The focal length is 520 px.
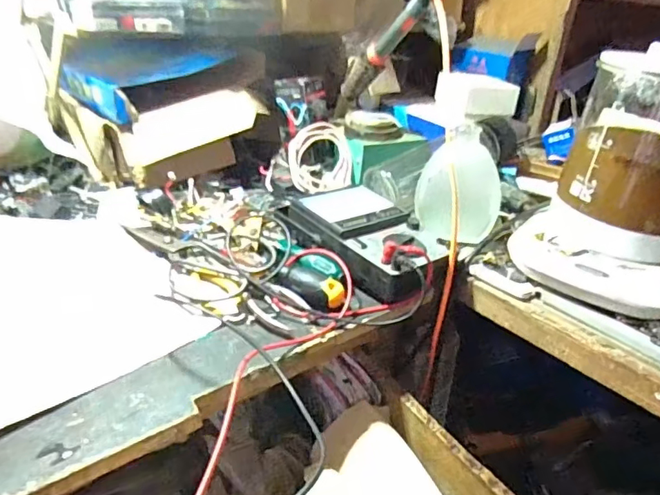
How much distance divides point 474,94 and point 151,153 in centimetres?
45.1

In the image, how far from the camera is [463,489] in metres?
0.474

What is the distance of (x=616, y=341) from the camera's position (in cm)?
45.9

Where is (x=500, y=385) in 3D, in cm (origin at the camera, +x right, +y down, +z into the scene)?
(27.0, 21.9, 81.9)

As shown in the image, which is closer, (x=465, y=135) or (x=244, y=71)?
(x=465, y=135)

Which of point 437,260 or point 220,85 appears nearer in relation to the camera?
point 437,260

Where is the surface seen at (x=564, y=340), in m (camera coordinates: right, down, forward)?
(0.218, 0.086, 0.478)

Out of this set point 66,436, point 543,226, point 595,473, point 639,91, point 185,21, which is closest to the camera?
point 66,436

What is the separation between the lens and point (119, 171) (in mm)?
653

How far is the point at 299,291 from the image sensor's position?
50.1 cm

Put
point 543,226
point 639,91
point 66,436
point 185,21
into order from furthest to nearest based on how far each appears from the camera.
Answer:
point 185,21, point 543,226, point 639,91, point 66,436

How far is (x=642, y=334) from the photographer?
0.454 metres

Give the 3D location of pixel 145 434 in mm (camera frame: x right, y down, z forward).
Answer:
(-129, 131, 371)

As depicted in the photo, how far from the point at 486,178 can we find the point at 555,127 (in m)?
0.251

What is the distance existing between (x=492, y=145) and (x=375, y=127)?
156mm

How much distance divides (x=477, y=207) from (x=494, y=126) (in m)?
0.146

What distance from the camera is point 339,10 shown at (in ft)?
2.364

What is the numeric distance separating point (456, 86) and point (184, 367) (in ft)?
2.034

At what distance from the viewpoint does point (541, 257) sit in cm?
51.9

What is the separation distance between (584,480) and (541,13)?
798 millimetres

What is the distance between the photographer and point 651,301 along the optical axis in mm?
463

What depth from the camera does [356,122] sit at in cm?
70.7
